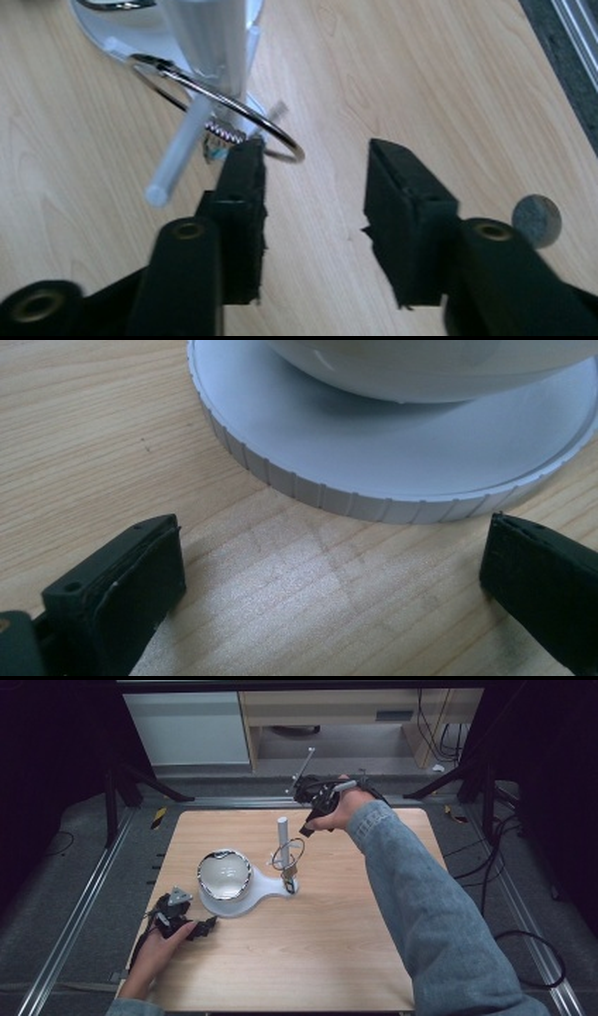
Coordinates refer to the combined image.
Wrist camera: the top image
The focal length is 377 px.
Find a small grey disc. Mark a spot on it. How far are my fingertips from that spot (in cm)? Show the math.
Where the fingertips would meet: pixel (313, 173), depth ≈ 11.2 cm
Small grey disc: pixel (537, 219), depth ≈ 35.0 cm
Ahead = object depth - fingertip depth = 35.0 - 11.2 = 23.8 cm
Right of the fingertips ≈ 23.0 cm
Down from the fingertips ≈ 6.0 cm
Distance = sqrt(ahead^2 + right^2 + down^2) = sqrt(23.8^2 + 23.0^2 + 6.0^2) = 33.6 cm
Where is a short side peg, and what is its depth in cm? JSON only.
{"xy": [177, 151], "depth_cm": 11.5}
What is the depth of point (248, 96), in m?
0.323
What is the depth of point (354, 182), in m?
0.332
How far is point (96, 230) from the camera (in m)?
0.306
